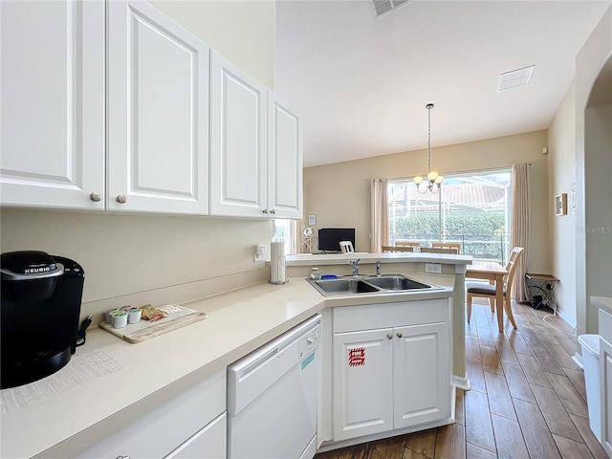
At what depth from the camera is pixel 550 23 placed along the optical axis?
2143 millimetres

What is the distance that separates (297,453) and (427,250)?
295 cm

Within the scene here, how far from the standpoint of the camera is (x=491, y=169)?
4.60 meters

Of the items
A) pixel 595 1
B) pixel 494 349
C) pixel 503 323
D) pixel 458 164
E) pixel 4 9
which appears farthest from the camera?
pixel 458 164

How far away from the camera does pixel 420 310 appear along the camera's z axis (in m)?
1.48

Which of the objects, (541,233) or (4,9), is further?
(541,233)

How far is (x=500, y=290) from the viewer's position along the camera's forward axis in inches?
117

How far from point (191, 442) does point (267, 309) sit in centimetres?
56

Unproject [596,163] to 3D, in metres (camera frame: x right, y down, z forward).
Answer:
(2.69, -0.61, 2.32)

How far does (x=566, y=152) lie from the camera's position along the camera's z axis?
3320 mm

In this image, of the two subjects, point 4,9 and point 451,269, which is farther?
point 451,269

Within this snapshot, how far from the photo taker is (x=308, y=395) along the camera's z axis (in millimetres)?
1196

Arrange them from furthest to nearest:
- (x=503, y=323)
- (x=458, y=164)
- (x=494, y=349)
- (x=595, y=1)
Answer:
(x=458, y=164) > (x=503, y=323) > (x=494, y=349) > (x=595, y=1)

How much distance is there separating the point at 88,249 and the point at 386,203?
5.39 meters

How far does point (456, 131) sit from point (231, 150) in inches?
177

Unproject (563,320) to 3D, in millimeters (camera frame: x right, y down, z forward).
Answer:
(3450, 1222, 3346)

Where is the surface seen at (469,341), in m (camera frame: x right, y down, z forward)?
(1.80, 1.24, 2.76)

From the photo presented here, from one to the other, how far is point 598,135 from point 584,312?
164cm

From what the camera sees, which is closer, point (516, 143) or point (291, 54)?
point (291, 54)

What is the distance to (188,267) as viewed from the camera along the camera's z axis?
1.34 metres

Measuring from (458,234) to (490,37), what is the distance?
355 cm

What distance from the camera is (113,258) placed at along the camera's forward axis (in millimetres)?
1052

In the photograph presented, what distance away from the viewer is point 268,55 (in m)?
1.82
